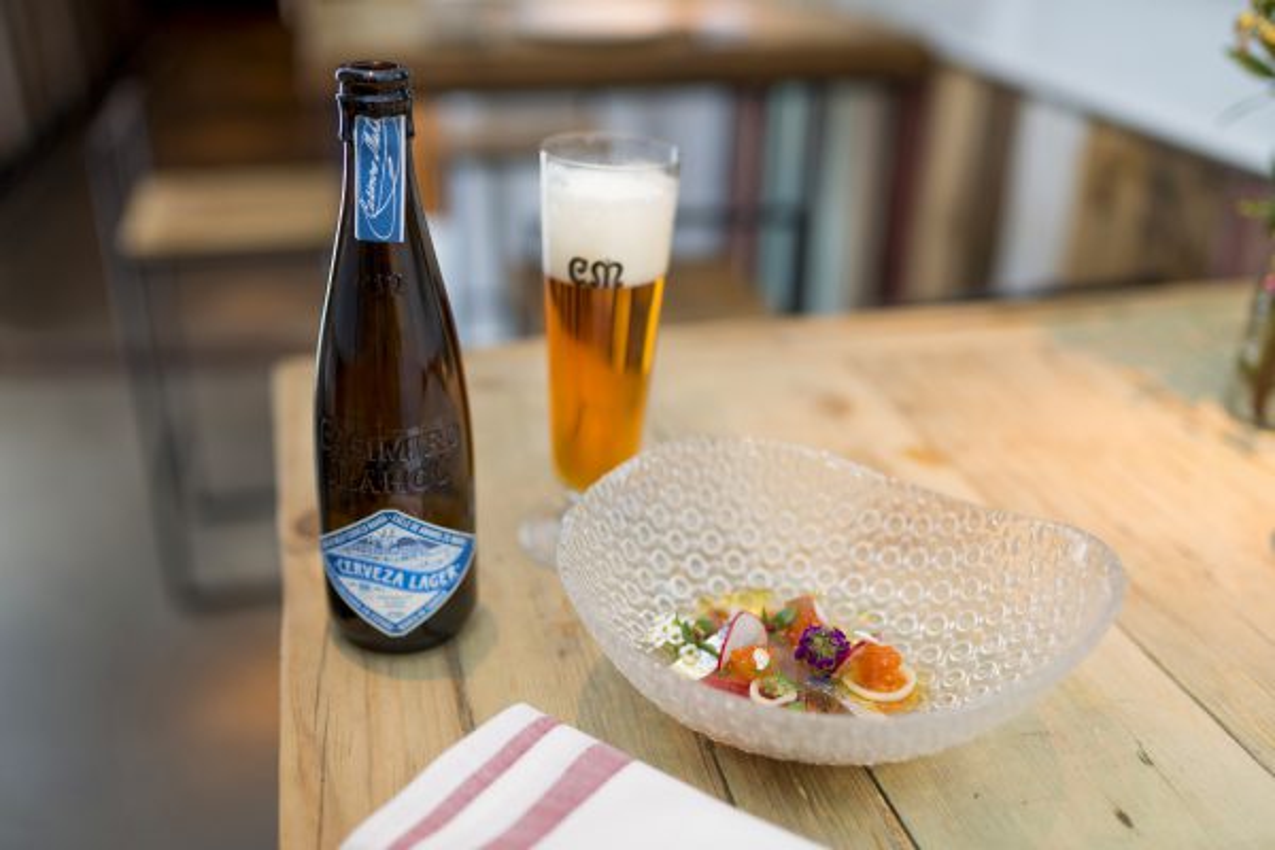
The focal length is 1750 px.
The breadth of the tall beer glass is about 55 mm.
The overall length of the white textured bowl at (861, 566) works out to 251 mm.
To grasp the beer bottle at (392, 394), the gripper must open about 65 mm.
Of the tall beer glass and the beer bottle at (392, 394), the bigger one in real life is the beer bottle.
